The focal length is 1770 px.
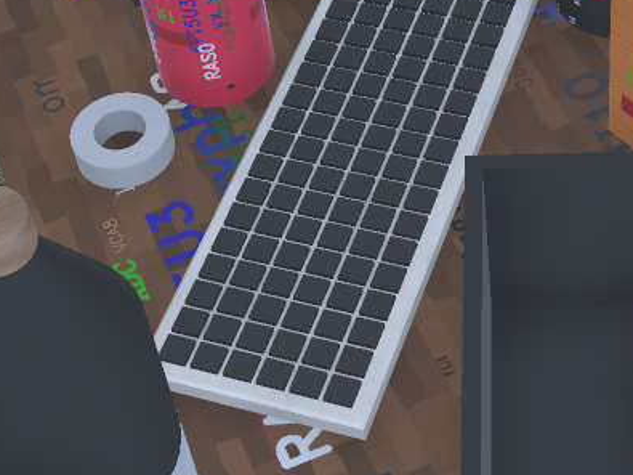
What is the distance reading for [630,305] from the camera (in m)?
0.953

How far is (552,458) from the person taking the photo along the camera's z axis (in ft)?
2.957

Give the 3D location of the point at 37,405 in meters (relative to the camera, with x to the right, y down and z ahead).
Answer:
(-0.104, 0.063, 0.663)

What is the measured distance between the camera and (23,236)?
0.632 metres

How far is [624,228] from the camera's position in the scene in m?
0.902

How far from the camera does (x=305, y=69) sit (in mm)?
1070

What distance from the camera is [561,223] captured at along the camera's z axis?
0.902 metres

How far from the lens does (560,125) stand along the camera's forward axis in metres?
1.042

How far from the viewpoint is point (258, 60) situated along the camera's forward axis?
3.490 ft

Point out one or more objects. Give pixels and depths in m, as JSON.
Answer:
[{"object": "keyboard", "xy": [350, 185], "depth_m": 1.009}, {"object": "bottle", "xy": [64, 395], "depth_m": 0.664}]
